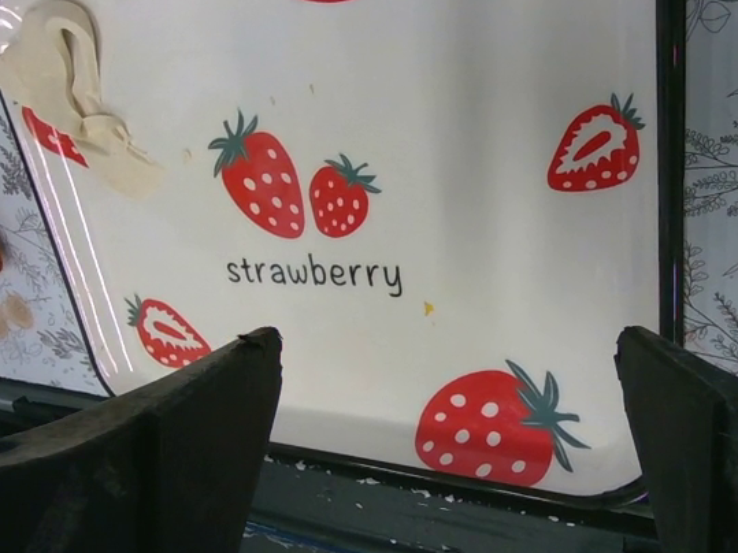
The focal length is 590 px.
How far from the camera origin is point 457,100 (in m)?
0.237

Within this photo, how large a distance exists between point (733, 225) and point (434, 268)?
125 mm

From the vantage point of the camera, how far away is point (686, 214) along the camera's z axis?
0.681 ft

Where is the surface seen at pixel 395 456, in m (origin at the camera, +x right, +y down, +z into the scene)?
(0.015, 0.096, 0.319)

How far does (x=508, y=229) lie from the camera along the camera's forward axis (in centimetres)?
24.5

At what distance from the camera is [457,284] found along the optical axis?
0.267m

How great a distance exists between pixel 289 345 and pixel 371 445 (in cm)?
7.1

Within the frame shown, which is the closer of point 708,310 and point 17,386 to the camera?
point 708,310

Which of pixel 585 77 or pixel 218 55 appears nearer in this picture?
pixel 585 77

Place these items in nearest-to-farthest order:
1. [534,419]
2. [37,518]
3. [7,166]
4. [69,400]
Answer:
[37,518]
[534,419]
[7,166]
[69,400]

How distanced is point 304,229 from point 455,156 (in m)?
0.090

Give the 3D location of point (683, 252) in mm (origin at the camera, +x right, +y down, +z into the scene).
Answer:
(120, -9, 212)

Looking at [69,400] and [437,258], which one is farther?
[69,400]

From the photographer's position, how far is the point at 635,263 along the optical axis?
0.726 ft

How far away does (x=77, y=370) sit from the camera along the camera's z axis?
0.456 metres

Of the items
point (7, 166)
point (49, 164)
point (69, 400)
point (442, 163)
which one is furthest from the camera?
point (69, 400)

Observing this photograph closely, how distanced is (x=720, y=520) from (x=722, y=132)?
15.5 cm

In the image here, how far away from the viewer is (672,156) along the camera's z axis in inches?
7.87

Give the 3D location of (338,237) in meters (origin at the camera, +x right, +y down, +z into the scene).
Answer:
(-0.014, -0.019, 0.291)

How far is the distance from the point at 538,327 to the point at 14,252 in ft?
1.216

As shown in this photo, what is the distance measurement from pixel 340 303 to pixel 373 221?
0.165ft

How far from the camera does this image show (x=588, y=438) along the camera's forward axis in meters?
0.259

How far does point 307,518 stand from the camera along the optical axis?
38.6 cm
